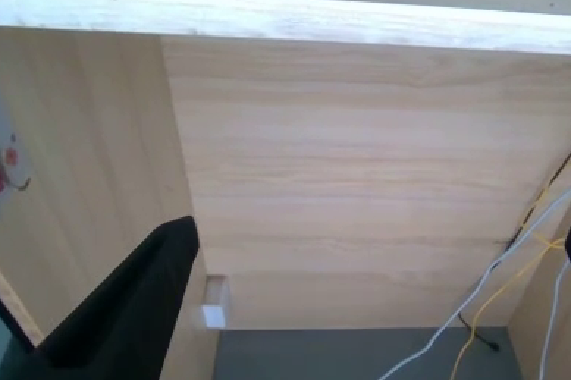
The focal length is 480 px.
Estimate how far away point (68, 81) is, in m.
0.44
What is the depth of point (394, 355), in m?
1.21
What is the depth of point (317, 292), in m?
1.17
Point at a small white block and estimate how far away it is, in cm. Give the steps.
Location: (215, 305)
Edges: (215, 276), (215, 327)
Size in pixels = 327 - 276 = 51 px
Real size ~ 11.5 cm
Distance = focal length * real size / size in pixels = 480 * 11.5 / 51 = 108.2 cm
